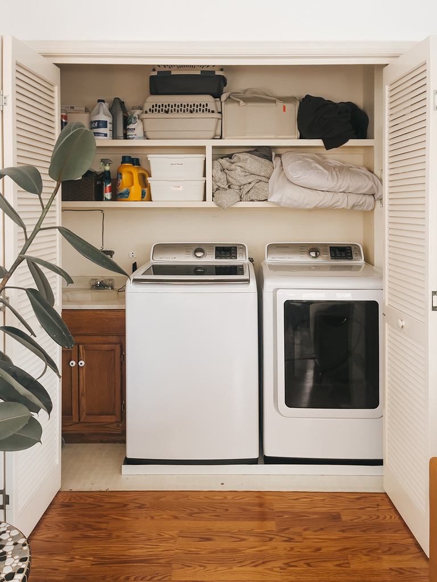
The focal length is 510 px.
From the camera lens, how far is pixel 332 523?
7.05 feet

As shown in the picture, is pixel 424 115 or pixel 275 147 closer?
pixel 424 115

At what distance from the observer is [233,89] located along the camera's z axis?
3.15 metres

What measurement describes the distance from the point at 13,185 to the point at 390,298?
162cm

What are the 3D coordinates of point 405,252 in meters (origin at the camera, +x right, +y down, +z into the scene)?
(0.77, -0.16, 2.06)

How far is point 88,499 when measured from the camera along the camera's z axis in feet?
7.67

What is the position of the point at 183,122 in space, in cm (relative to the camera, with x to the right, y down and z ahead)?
(-20, -97, 290)

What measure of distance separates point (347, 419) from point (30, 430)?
182 centimetres

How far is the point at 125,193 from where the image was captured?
9.82 feet

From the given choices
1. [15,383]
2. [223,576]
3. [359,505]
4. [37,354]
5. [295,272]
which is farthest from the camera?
[295,272]

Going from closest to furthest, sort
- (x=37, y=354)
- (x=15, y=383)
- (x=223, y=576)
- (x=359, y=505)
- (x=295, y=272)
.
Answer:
(x=15, y=383) → (x=37, y=354) → (x=223, y=576) → (x=359, y=505) → (x=295, y=272)

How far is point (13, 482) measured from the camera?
1.85 meters

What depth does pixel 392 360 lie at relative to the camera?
2.26 m

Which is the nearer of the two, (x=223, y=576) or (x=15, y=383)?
(x=15, y=383)

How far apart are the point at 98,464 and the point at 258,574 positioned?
3.77ft

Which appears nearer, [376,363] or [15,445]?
[15,445]

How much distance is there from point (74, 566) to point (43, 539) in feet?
0.76

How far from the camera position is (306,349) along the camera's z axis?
8.39 feet

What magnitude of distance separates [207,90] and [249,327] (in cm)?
141

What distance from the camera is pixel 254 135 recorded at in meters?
2.91

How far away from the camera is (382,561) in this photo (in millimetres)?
1894

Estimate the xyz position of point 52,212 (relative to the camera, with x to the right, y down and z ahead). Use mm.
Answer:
(-723, -341, 2197)

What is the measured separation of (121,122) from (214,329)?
1.42m
